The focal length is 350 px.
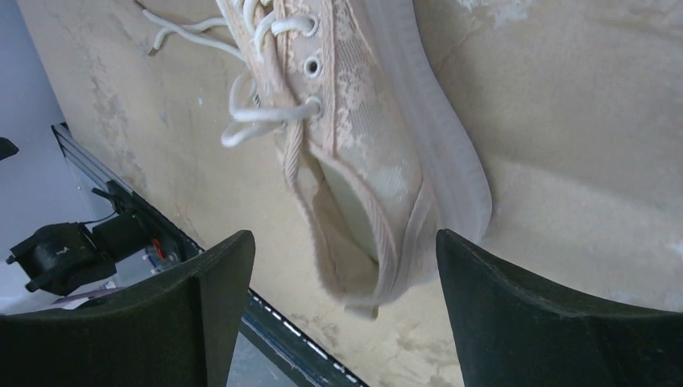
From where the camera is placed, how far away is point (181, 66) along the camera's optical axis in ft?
1.00

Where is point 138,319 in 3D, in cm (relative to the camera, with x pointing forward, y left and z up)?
(6.7, 4.0, -2.3)

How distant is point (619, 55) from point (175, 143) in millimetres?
380

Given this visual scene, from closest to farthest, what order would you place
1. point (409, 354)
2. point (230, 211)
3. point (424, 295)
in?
1. point (424, 295)
2. point (409, 354)
3. point (230, 211)

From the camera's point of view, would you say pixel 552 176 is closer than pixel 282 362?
Yes

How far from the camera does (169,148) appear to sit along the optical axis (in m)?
0.39

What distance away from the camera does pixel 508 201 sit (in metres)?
0.18

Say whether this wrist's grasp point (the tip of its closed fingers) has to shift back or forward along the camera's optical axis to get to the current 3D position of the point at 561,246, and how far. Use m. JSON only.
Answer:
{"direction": "forward", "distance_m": 0.023}

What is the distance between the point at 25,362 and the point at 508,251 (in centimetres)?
19.7

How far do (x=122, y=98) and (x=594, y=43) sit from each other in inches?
18.11

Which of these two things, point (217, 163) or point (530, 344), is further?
point (217, 163)

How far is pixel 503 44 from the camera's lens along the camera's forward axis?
0.488 feet

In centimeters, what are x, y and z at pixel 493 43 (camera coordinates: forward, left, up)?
(15.1, -6.3, 6.8)

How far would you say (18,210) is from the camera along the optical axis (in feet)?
2.16

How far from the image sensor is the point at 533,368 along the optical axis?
0.07 metres

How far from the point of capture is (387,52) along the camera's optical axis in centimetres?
13.9

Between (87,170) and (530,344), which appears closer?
(530,344)

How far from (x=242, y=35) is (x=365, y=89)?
7.5 centimetres

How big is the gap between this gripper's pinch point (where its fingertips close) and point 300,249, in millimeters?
178

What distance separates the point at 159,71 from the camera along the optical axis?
331mm

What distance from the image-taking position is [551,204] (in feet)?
0.55

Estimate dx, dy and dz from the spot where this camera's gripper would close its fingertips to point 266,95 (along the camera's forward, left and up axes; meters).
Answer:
(0.004, 0.034, 0.061)

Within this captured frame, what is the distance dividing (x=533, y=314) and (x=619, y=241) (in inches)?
4.70

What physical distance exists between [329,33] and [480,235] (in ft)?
0.41

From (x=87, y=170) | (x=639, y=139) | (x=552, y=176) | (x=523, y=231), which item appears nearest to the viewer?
(x=639, y=139)

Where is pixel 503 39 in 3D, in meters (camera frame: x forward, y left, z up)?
(0.148, -0.066, 0.068)

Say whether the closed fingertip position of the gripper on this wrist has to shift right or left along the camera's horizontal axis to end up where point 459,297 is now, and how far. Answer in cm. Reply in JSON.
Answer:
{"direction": "right", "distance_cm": 4.0}
